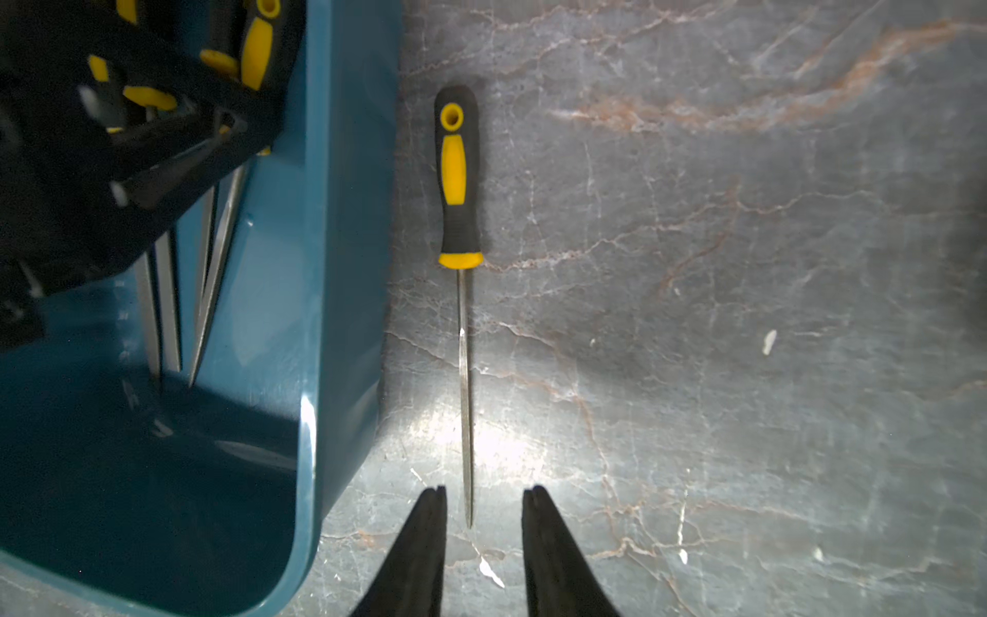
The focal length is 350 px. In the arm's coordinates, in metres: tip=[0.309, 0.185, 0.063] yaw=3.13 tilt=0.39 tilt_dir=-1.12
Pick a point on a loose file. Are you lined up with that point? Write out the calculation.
Loose file: at (458, 176)
Going straight down, the gripper lands at: (509, 415)
Error right in the image ≈ -0.019 m
Error up in the image ≈ 0.092 m
Image right, in the arm's axes = (cos(yaw), sin(yaw)) = (cos(3.13), sin(3.13)) = (-1.000, 0.012)
Image up, in the arm's axes = (-sin(yaw), cos(yaw)) = (-0.012, -1.000)
Move = error right × image right + error up × image up = -0.019 × (-1.000, 0.012) + 0.092 × (-0.012, -1.000) = (0.018, -0.092) m
Target = tip + move = (0.309, 0.185) + (0.018, -0.092) = (0.327, 0.093) m
Distance to move = √(0.018² + (-0.092)²) = 0.094 m
Lined up (within 0.02 m)? 0.094 ≥ 0.02, so no
